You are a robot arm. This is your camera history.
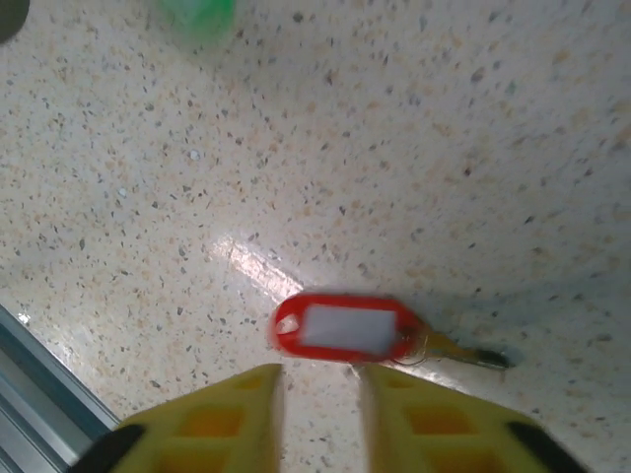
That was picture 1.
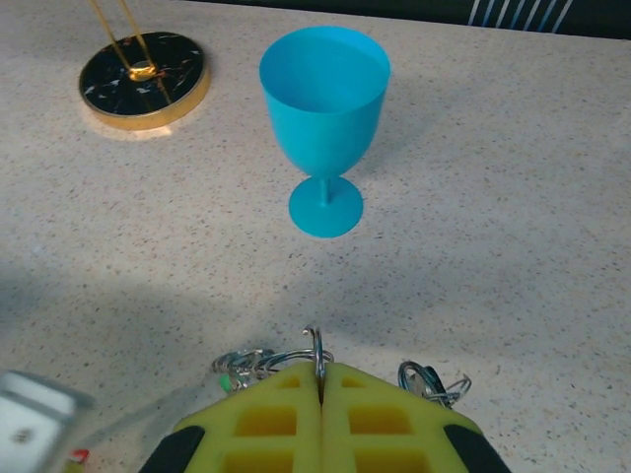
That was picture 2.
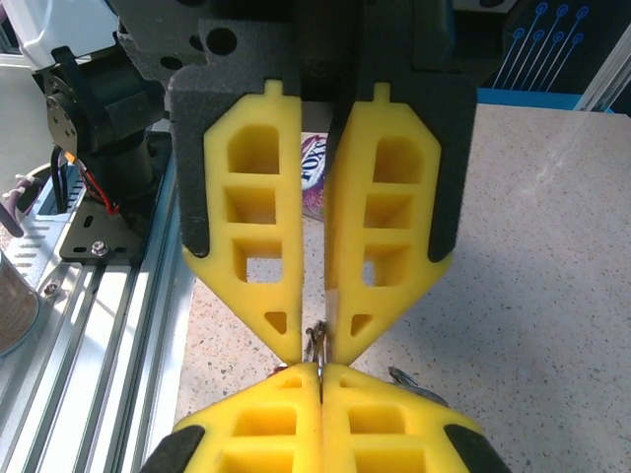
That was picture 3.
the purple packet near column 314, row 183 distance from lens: 41.5 cm
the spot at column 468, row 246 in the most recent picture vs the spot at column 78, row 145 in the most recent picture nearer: the spot at column 78, row 145 in the most recent picture
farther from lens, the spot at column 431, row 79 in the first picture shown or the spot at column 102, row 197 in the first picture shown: the spot at column 102, row 197 in the first picture shown
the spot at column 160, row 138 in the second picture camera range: 44.2 cm
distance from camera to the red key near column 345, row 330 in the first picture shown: 12.5 cm
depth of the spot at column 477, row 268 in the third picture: 39.9 cm
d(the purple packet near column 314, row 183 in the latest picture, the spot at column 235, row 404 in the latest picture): 35.6 cm
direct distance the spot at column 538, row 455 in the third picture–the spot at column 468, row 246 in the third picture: 20.4 cm
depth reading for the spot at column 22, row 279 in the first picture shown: 19.7 cm
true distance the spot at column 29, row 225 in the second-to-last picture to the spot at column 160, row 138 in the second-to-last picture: 16.3 cm
